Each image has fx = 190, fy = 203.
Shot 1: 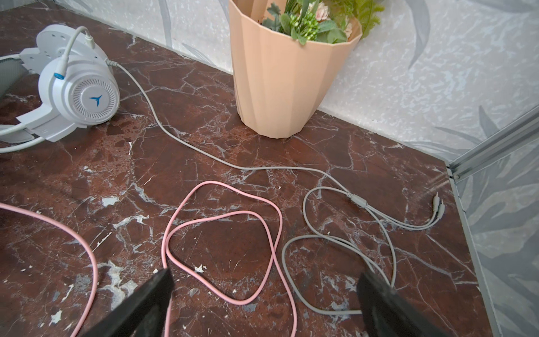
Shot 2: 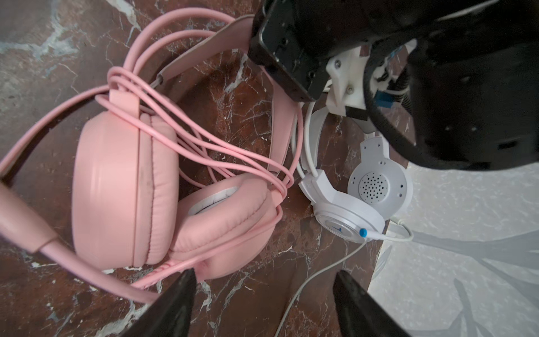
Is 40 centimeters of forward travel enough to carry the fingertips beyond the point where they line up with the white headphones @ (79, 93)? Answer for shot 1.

yes

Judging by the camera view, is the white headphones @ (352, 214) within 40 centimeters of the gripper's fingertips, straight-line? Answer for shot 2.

yes

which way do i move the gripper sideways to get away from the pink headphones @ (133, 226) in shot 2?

right

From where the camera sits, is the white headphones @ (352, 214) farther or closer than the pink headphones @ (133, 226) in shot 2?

farther

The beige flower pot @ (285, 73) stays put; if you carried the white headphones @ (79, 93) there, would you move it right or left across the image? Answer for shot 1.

right

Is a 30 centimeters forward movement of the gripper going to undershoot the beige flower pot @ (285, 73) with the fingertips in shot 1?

no

